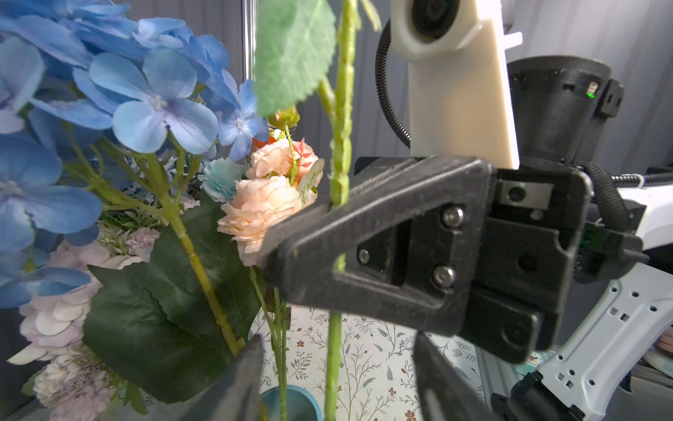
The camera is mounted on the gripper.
TCP to the peach rose at x=265, y=200, side/vertical/depth components? Round it. left: 0.05 metres / up: 0.01 metres / forward: 0.10 metres
What about the white-bloomed flower at x=141, y=240, within 0.1 metres of the jaw tips? no
how much left or right till im lined up with the bouquet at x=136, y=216
Round it. left: 0.21 metres
If the end effector travels 0.3 metres straight along where it's pointed, does it stop short of the bouquet? no
